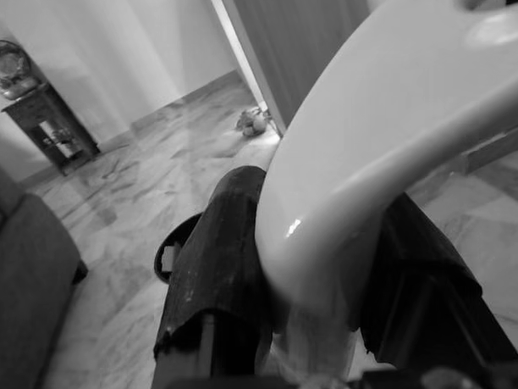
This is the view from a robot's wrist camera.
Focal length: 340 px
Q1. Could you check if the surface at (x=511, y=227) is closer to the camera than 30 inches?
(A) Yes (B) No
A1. B

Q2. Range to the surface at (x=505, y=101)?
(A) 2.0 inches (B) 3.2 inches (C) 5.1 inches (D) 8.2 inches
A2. A

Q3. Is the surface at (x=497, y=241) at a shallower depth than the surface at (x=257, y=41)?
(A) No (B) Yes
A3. B

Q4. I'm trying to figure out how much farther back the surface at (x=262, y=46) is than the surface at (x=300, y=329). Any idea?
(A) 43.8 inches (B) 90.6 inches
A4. A

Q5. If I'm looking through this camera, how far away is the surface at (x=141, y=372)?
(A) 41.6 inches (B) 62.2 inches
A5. A

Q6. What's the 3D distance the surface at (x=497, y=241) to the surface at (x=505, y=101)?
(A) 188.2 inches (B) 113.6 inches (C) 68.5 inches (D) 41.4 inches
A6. D

